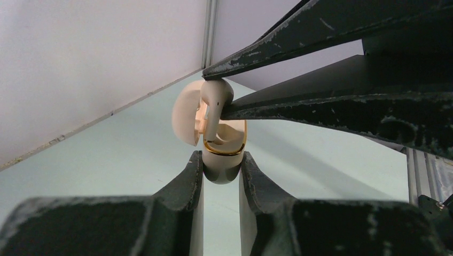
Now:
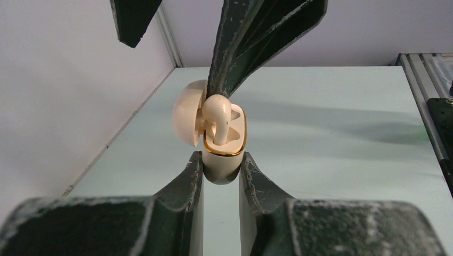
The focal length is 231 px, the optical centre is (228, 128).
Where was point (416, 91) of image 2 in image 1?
[412, 182]
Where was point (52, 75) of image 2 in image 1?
[95, 29]
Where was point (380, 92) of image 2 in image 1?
[379, 169]
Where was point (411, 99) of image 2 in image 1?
[405, 188]
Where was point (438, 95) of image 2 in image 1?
[430, 195]
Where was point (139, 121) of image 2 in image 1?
[150, 103]
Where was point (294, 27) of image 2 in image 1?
moved
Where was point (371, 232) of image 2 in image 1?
on the gripper
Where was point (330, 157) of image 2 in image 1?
hidden
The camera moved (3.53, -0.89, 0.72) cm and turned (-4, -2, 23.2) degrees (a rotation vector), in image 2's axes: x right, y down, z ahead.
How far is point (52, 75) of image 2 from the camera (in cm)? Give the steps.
Same point in image 1: (95, 29)
Lens distortion: small
Corrected for the turn = (95, 29) rotated by (4, 2, -23.2) degrees = (71, 72)
Shift in x = 71 − 52 = 19 px
Pixels from centre = 71 − 228 = -157 px
Depth = (focal length × move right − pixels from centre × move ahead) ÷ shift = (231 × 3.53 − (-157) × 0.72) ÷ 19 = (815.43 − (-113.04)) ÷ 19 = 928.47 ÷ 19 = 48.9 cm
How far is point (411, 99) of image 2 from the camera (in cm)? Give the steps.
Same point in image 1: (405, 188)
Lens distortion: small
Corrected for the turn = (405, 188) rotated by (4, 2, -23.2) degrees = (424, 96)
Shift in x = 424 − 411 = 13 px
Pixels from centre = 424 − 228 = 196 px
Depth = (focal length × move right − pixels from centre × move ahead) ÷ shift = (231 × 3.53 − 196 × 0.72) ÷ 13 = (815.43 − 141.12) ÷ 13 = 674.31 ÷ 13 = 51.9 cm
